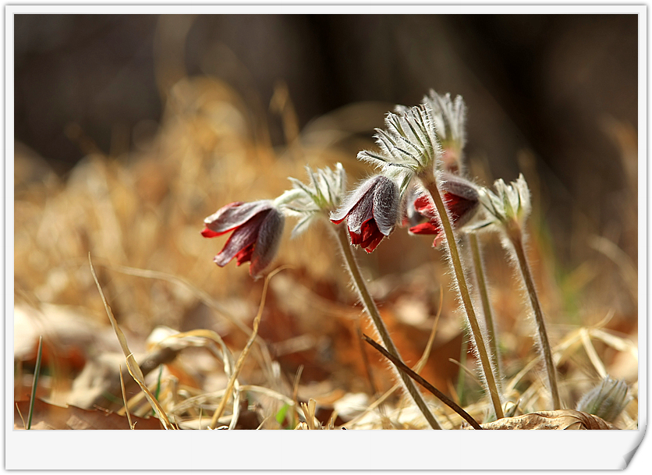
Give me the width of the drooping flower bell at pixel <247, 233>, please.
=> 2.8cm
distance from the drooping flower bell at pixel <247, 233> to the flower cluster at pixel <380, 193>?
A: 6.2cm B: 3.3cm
=> A
